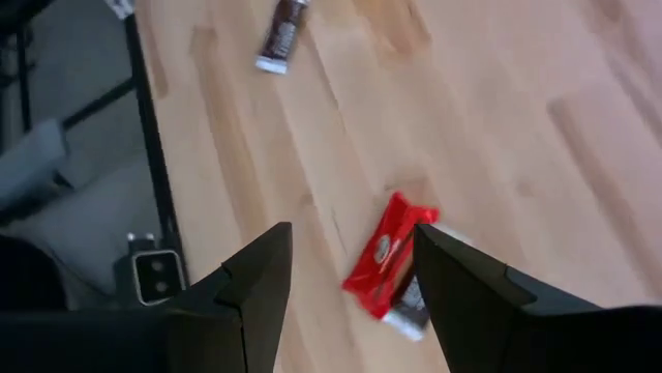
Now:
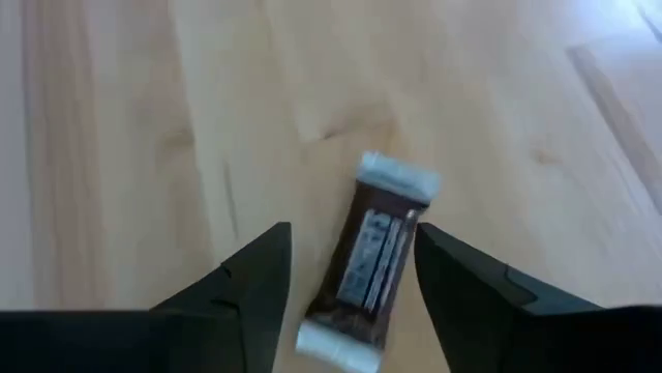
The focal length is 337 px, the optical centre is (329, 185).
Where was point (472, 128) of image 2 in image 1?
[476, 174]
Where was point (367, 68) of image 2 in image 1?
[406, 142]
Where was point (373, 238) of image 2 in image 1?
hidden
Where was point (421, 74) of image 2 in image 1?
[441, 140]
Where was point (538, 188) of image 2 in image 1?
[522, 210]
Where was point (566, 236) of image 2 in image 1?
[541, 240]
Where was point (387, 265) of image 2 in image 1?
hidden
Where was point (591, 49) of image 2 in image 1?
[566, 101]
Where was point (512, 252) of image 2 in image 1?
[504, 252]
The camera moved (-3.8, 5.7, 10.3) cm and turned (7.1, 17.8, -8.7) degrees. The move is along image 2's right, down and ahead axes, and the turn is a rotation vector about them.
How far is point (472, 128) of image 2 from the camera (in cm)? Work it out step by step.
In image 1: (476, 174)
Lens distortion: small
Corrected for the turn = (476, 174) rotated by (-7.1, -17.8, 8.7) degrees = (361, 228)
Shift in x = 361 − 472 = -111 px
Pixels from centre = 361 − 329 = 32 px
Depth = (focal length × move right − pixels from centre × move ahead) / shift = (337 × (-3.8) − 32 × 10.3) / (-111) = (-1280.6 − 329.6) / (-111) = -1610.2 / (-111) = 14.5 cm
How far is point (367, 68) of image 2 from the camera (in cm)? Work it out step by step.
In image 1: (406, 142)
Lens distortion: small
Corrected for the turn = (406, 142) rotated by (-7.1, -17.8, 8.7) degrees = (302, 189)
Shift in y = 189 − 68 = 121 px
Pixels from centre = 189 − 185 = 4 px
Depth = (focal length × move down − pixels from centre × move ahead) / shift = (337 × 5.7 − 4 × 10.3) / 121 = (1920.9 − 41.2) / 121 = 1879.7 / 121 = 15.5 cm
